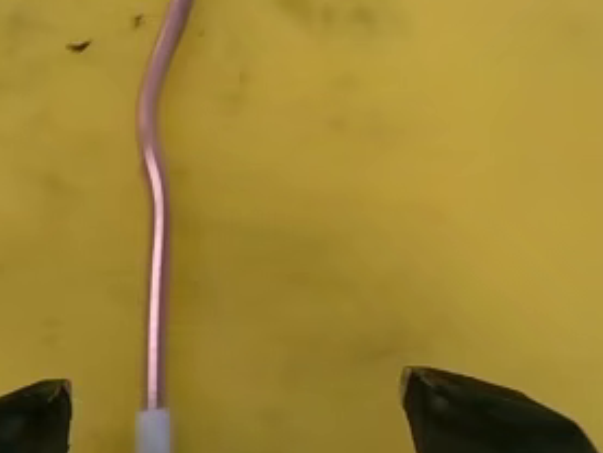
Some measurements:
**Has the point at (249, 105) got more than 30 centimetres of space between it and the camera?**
No.

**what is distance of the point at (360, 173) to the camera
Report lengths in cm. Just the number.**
14.3

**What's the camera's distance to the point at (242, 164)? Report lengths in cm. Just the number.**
13.9

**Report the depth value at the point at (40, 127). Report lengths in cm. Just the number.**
13.3

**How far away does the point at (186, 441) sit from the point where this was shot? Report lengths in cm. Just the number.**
12.3

